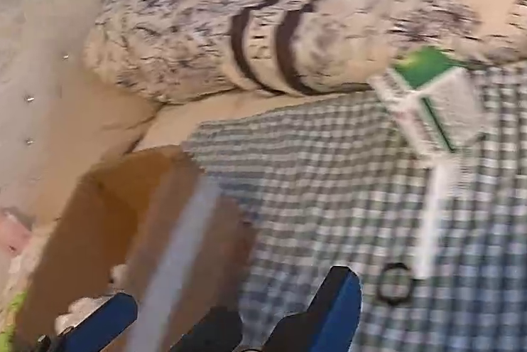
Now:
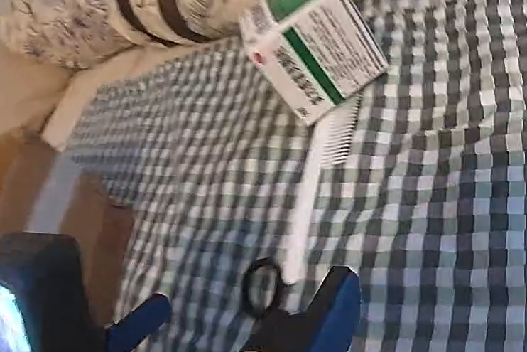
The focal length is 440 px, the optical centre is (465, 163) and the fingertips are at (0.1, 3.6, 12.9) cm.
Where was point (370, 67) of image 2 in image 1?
[477, 128]
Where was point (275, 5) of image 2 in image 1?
[408, 76]
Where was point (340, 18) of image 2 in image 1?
[457, 90]
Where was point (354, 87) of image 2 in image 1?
[465, 142]
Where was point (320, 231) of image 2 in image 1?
[443, 243]
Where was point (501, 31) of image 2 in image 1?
out of view
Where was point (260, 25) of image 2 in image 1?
[396, 90]
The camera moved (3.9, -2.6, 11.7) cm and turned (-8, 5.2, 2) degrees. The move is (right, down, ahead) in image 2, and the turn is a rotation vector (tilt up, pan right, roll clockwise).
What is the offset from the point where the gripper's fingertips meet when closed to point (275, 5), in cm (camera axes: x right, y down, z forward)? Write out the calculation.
Same point in image 1: (408, 76)
Lens distortion: too large to triangulate
Depth by eye ≈ 28.6 cm
Right of the camera ≈ -14.0 cm
Down from the camera ≈ -11.6 cm
From the fingertips = (right, down, depth) − fingertips = (-14.0, -11.6, 28.6) − (0.1, 3.6, 12.9) = (-14.1, -15.2, 15.7) cm
Between the fingers? no
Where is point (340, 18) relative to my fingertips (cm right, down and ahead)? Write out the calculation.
Same point in image 1: (457, 90)
Lens distortion: too large to triangulate
Depth by eye ≈ 27.6 cm
Right of the camera ≈ -8.4 cm
Down from the camera ≈ -9.7 cm
From the fingertips = (right, down, depth) − fingertips = (-8.4, -9.7, 27.6) − (0.1, 3.6, 12.9) = (-8.5, -13.3, 14.7) cm
Between the fingers? no
